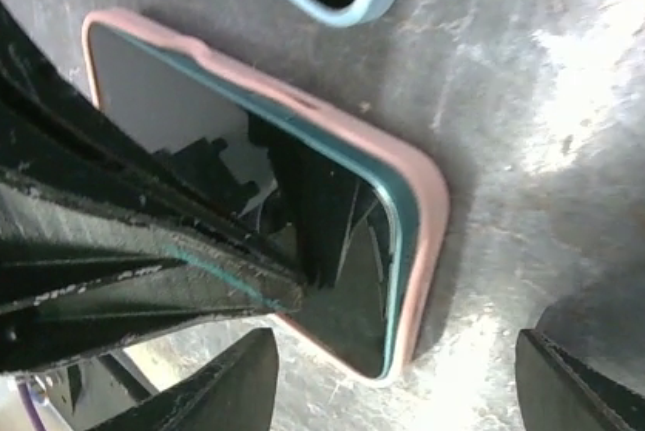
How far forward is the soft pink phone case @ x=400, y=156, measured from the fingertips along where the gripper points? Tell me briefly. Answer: Still 3.3 cm.
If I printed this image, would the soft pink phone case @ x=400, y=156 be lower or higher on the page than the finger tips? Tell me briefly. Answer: In the image, the soft pink phone case @ x=400, y=156 appears higher than the finger tips.
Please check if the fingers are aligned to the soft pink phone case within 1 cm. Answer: no
